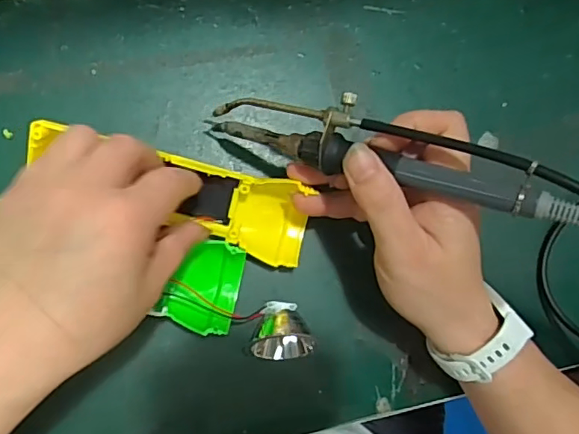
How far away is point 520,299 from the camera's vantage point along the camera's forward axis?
36.6 centimetres

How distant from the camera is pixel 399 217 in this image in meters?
0.255

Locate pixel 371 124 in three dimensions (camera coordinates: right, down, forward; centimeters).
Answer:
(4.1, -4.6, 26.7)

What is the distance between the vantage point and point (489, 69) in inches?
14.13

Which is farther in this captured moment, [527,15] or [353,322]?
[527,15]

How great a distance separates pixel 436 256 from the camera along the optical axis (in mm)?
259

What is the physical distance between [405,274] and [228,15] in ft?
0.660

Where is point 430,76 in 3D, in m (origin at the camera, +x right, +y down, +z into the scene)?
(0.093, -0.093, 0.354)

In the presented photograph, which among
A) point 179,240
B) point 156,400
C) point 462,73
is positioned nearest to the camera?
point 179,240

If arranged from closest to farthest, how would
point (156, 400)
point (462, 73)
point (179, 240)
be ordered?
point (179, 240) → point (156, 400) → point (462, 73)

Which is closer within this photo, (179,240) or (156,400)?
(179,240)

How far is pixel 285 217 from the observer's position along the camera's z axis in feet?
1.090

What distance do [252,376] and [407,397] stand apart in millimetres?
100

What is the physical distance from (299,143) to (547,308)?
20.4 centimetres

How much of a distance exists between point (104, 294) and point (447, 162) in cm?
17.0

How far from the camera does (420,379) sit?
13.35 inches

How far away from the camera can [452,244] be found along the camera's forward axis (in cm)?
26.1

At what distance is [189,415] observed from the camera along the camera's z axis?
1.045 ft

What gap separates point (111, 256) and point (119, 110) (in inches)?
5.63

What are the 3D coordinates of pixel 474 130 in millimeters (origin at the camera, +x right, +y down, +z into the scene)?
(124, -58, 359)

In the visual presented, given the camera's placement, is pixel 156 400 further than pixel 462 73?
No

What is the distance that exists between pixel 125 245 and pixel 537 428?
0.242m

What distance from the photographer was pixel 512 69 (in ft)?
1.179
